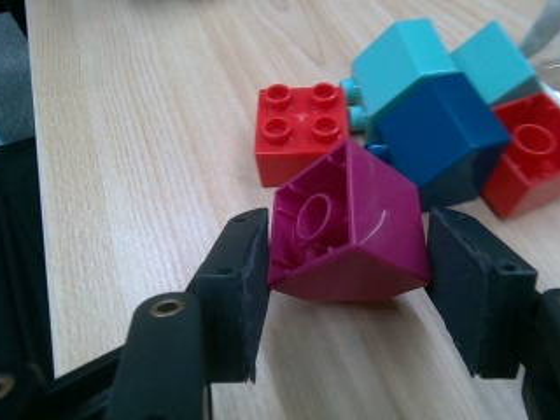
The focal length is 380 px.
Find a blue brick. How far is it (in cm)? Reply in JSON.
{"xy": [443, 135], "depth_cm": 11.5}
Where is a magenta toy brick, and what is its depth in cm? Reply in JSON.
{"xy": [319, 270], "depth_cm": 8.0}
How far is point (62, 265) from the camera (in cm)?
12.4
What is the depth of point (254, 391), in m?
0.10
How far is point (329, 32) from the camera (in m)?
0.19
